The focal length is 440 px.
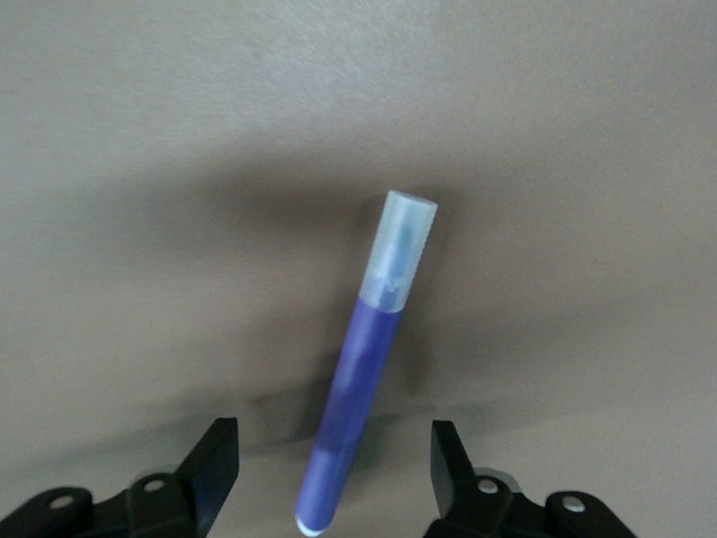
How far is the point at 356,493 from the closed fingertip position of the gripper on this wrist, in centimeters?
2.5

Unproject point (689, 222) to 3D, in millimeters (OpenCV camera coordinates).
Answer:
(108, -17, 141)

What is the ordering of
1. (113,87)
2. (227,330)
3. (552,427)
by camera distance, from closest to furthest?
(113,87), (227,330), (552,427)

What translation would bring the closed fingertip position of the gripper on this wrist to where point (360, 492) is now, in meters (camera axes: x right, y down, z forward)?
(0.010, 0.023, 0.003)

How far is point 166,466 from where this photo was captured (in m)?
0.154

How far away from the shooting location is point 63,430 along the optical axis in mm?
149

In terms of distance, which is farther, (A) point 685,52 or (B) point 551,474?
(B) point 551,474

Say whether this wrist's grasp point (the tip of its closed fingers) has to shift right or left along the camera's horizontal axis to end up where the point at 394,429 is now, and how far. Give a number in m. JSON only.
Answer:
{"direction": "right", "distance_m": 0.022}

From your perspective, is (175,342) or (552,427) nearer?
(175,342)

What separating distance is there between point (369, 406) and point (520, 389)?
5.8 cm

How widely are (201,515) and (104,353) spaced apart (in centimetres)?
6.1

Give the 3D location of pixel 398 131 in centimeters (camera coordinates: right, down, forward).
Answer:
(1.0, -4.1, 12.6)

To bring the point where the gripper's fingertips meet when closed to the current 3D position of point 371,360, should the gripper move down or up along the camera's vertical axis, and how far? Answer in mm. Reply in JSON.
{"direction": "up", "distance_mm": 36}

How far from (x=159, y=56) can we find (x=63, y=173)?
4.3cm

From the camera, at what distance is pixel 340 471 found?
14.8cm

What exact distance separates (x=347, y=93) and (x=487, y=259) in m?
0.067

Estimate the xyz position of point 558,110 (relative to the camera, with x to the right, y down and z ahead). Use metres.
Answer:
(0.058, -0.048, 0.127)

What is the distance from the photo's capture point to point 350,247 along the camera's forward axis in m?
0.136

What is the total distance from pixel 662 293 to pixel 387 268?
0.330 ft

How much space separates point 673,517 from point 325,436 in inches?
6.25

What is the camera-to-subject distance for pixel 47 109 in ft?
0.384

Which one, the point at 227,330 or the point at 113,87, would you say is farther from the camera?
the point at 227,330

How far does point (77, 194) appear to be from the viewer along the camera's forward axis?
125mm

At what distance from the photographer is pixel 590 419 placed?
0.540 feet

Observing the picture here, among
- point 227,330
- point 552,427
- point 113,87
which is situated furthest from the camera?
point 552,427

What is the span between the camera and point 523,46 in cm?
12.1

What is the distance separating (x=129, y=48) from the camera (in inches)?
4.48
